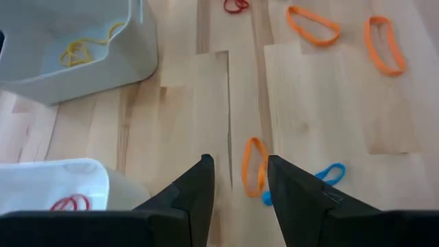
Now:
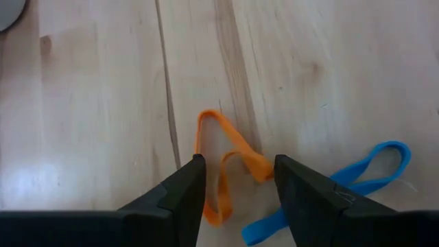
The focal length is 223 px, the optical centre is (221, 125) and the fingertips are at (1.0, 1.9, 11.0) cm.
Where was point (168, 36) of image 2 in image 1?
[232, 97]
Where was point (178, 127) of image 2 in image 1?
[232, 146]
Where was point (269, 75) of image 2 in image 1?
[283, 125]
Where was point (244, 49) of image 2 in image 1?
[271, 110]
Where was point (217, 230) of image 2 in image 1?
[250, 200]
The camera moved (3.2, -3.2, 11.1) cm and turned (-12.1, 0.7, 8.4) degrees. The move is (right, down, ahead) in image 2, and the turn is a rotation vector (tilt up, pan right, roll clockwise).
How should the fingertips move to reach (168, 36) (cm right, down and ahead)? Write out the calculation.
Same point in image 1: (232, 97)
Lens distortion: small
Without the rotation = (232, 97) rotated by (12.1, -0.7, -8.4) degrees = (222, 46)
Shift in x = 222 - 168 = 54 px
Pixels from centre = 222 - 221 = 1 px
Depth = (focal length * move right - pixels from centre * move ahead) / shift = (223 * 3.2 - 1 * 11.1) / 54 = (713.6 - 11.1) / 54 = 702.5 / 54 = 13.0 cm
Right of the camera = (x - centre x) * depth / focal length = (168 - 221) * 13.0 / 223 = -3.1 cm
Down from the camera = (y - centre y) * depth / focal length = (36 - 125) * 13.0 / 223 = -5.2 cm
Offset = (right, down, depth) - fingertips = (-3.1, -5.2, 13.0) - (1.0, 1.9, 11.0) = (-4.1, -7.1, 2.0) cm
Between the fingers? no
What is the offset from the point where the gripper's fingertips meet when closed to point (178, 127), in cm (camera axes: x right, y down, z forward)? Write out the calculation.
Same point in image 1: (232, 146)
Lens distortion: small
Without the rotation = (232, 146) rotated by (12.1, -0.7, -8.4) degrees = (229, 97)
Shift in x = 229 - 178 = 51 px
Pixels from centre = 229 - 221 = 8 px
Depth = (focal length * move right - pixels from centre * move ahead) / shift = (223 * 3.2 - 8 * 11.1) / 51 = (713.6 - 88.8) / 51 = 624.8 / 51 = 12.3 cm
Right of the camera = (x - centre x) * depth / focal length = (178 - 221) * 12.3 / 223 = -2.4 cm
Down from the camera = (y - centre y) * depth / focal length = (127 - 125) * 12.3 / 223 = 0.1 cm
Offset = (right, down, depth) - fingertips = (-2.4, 0.1, 12.3) - (1.0, 1.9, 11.0) = (-3.4, -1.8, 1.3) cm
Between the fingers? no
